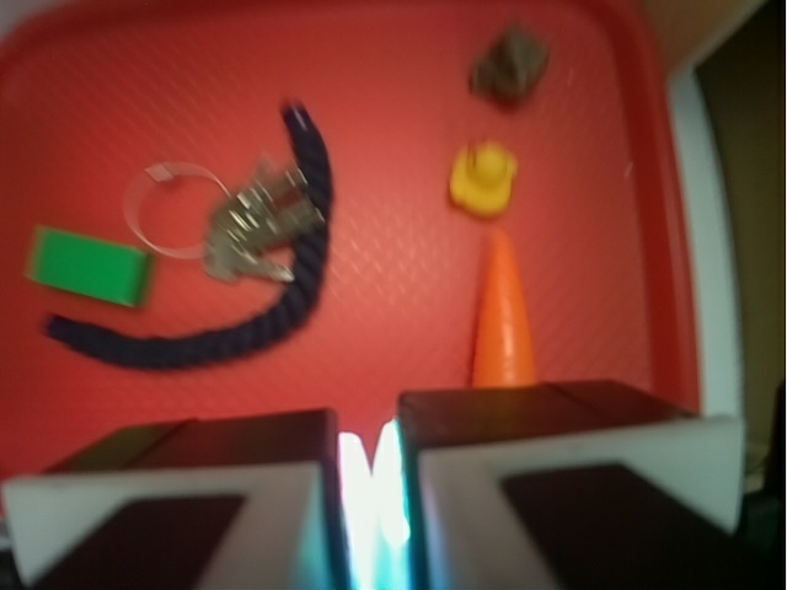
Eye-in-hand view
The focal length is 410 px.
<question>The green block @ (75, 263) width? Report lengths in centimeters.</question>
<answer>2.9 centimeters</answer>
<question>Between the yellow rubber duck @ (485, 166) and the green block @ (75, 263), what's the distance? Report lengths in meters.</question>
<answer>0.214 meters</answer>
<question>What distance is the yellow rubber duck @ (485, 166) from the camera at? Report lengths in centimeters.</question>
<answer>19.3 centimeters</answer>
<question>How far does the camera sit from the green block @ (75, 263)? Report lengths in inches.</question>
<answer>8.0 inches</answer>
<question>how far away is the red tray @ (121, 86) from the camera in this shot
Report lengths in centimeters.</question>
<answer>21.8 centimeters</answer>
